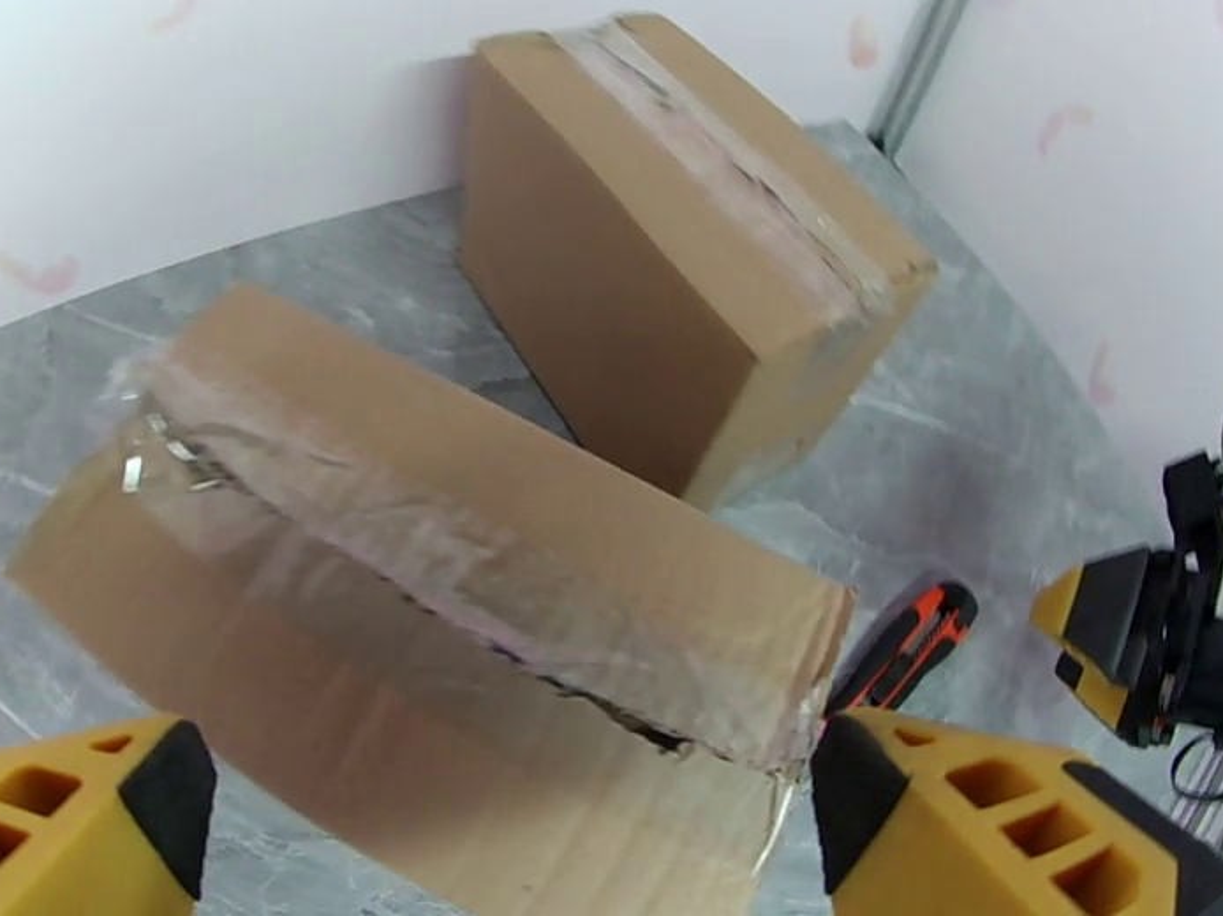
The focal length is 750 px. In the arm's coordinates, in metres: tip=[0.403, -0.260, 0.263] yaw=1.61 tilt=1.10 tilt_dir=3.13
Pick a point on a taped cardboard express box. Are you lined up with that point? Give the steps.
Taped cardboard express box: at (480, 650)
Going straight down, the gripper lands at: (485, 804)
Error right in the picture ≈ -0.001 m
Error up in the picture ≈ 0.040 m
Picture right, in the arm's axes = (cos(yaw), sin(yaw)) = (cos(1.61), sin(1.61)) = (-0.039, 0.999)
Picture up, in the arm's axes = (-sin(yaw), cos(yaw)) = (-0.999, -0.039)
Move = error right × picture right + error up × picture up = -0.001 × (-0.039, 0.999) + 0.040 × (-0.999, -0.039) = (-0.040, -0.003) m
Goal = tip + move = (0.403, -0.260) + (-0.040, -0.003) = (0.363, -0.263) m
Distance to move = √((-0.040)² + (-0.003)²) = 0.040 m
Lined up (within 0.02 m)? 0.040 ≥ 0.02, so no
